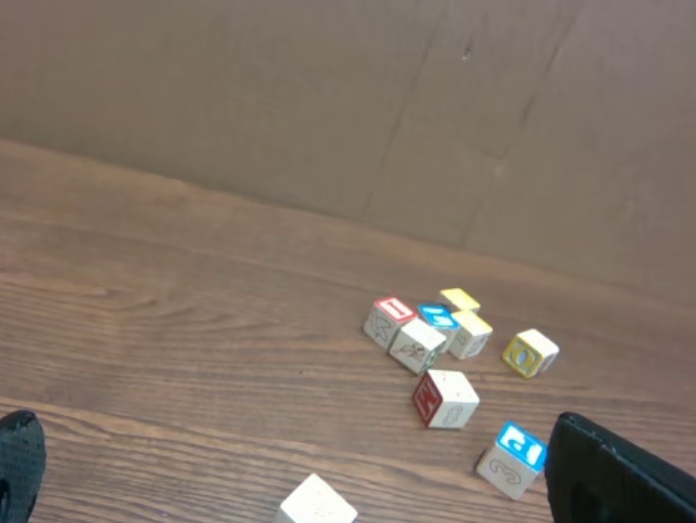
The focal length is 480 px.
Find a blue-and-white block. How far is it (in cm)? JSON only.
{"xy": [512, 461], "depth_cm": 30.2}
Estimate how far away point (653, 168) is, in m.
0.60
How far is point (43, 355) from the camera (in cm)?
30.7
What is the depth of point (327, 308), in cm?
44.4
